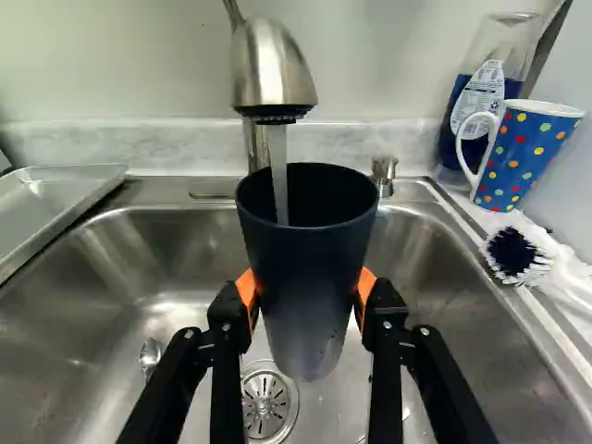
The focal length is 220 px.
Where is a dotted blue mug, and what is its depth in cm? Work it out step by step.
Position in the image: (526, 153)
Edge pixels: (472, 115), (544, 168)
Span in the image = √((544 - 472)² + (168 - 115)²) = 89 px
Actual span ≈ 11.2 cm
Distance from the camera = focal length · actual span / span in the image = 220 · 11.2 / 89 = 27.7 cm
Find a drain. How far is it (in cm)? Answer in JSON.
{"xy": [266, 403], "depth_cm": 31.3}
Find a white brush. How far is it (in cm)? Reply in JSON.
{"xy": [518, 254], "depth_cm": 19.9}
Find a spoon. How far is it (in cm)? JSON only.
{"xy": [150, 353], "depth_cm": 34.1}
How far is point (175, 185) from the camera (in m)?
0.363
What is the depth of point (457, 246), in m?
0.265
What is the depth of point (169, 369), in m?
0.098
